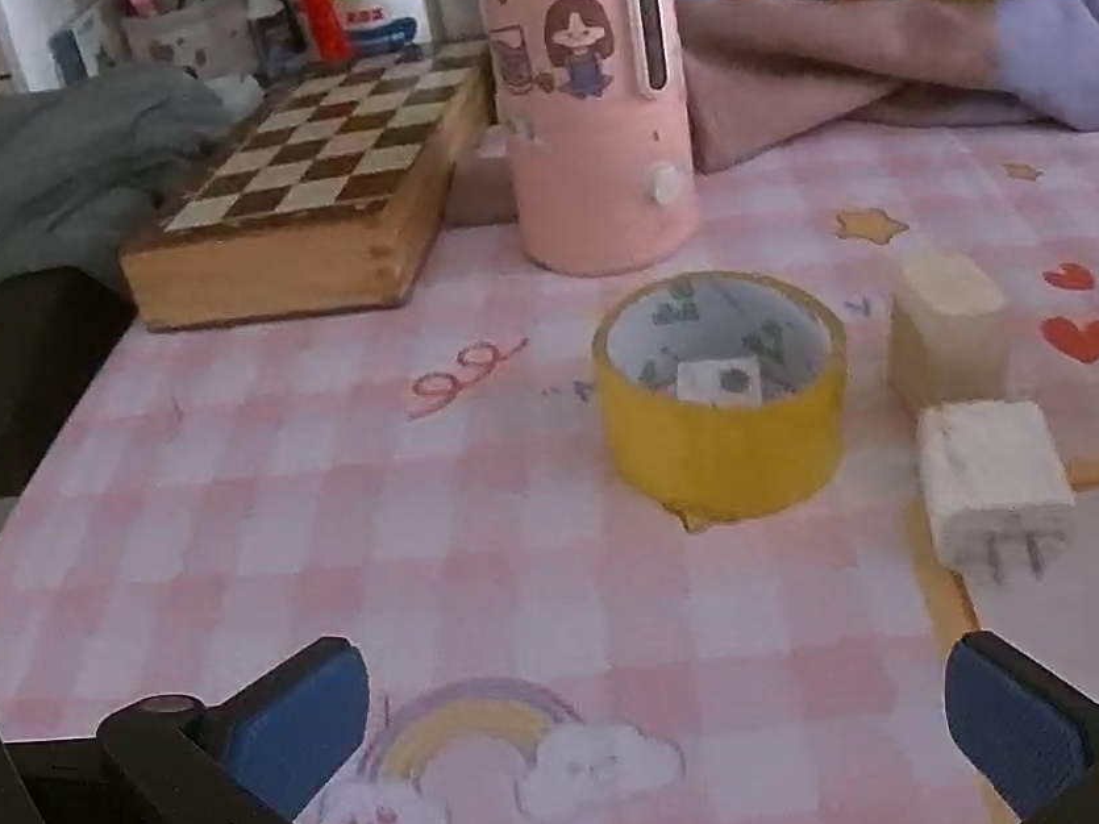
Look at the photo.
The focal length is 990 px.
Camera-to-chessboard box range, in centimetres? -> Close to 43.7cm.
What is the distance between the yellow tape roll located at (x=704, y=460) and the pink cylinder located at (x=587, y=57), measured point to point, in centimetres? -> Estimated: 18.7cm.
I'm curious how wide the yellow tape roll is. In centimetres, please. -> I'd estimate 8.2cm.
